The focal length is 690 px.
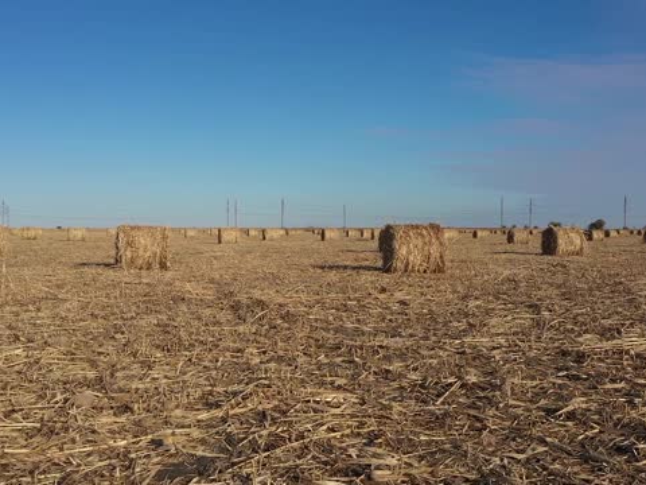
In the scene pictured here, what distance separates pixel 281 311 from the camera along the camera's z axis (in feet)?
29.0

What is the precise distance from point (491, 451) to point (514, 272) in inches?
469

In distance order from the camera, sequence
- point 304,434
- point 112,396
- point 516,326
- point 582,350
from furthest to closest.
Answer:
point 516,326
point 582,350
point 112,396
point 304,434

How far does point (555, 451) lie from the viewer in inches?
145

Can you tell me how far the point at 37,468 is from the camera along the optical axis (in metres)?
3.51

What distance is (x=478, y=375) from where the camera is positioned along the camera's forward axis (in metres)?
5.37

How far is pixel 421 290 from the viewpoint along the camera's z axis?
1172 centimetres

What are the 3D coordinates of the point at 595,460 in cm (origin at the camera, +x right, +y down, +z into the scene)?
(140, 112, 357)

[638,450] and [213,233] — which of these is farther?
[213,233]

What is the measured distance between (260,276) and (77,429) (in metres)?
10.2

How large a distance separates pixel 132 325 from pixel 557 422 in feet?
16.4

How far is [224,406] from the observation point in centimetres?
453

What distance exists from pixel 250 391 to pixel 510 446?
6.20 feet

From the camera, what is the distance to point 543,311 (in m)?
8.61

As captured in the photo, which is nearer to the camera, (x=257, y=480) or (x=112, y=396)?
(x=257, y=480)

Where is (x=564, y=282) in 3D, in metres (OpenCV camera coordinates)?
(4.43, 0.73, 12.70)

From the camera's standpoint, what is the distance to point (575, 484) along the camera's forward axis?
328cm

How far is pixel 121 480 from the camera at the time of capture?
3.37m

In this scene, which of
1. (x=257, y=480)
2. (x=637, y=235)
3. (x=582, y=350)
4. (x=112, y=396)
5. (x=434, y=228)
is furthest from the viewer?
(x=637, y=235)

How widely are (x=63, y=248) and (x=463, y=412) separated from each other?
29293mm

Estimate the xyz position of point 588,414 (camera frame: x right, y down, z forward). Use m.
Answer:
(1.66, 1.07, 4.33)

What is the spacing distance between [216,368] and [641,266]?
48.5 ft

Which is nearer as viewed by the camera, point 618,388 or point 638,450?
point 638,450
